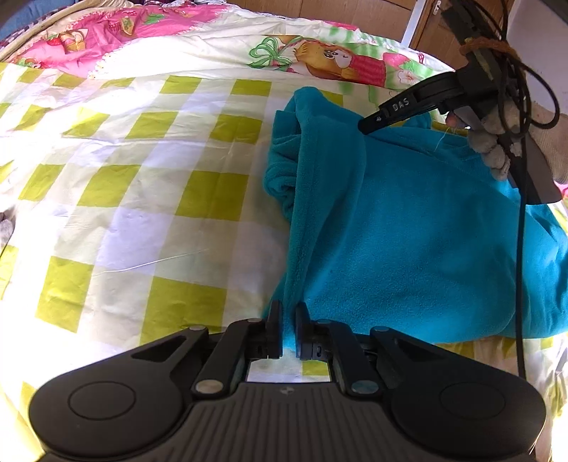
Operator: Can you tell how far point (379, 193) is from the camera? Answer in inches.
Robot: 7.7in
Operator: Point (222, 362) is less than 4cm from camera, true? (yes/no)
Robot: no
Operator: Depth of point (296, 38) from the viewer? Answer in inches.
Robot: 15.9in
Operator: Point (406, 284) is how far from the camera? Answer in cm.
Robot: 17.1cm
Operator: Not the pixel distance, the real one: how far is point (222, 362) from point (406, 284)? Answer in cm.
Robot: 14.4cm
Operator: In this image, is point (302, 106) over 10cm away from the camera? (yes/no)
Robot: yes
